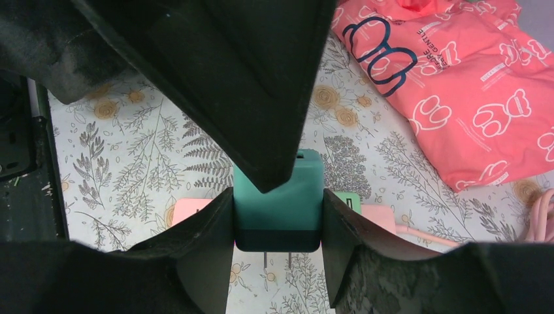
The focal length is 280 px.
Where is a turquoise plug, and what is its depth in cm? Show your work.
Pixel: (277, 215)
Edge pixels: (234, 201), (321, 201)
Span in pixels = 321 - 234 = 87 px
Actual span ≈ 3.9 cm
Depth = focal length × actual span / span in pixels = 280 × 3.9 / 87 = 12.6 cm
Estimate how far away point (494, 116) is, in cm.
32.4
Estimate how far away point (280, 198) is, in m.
0.124
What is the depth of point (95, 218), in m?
0.299
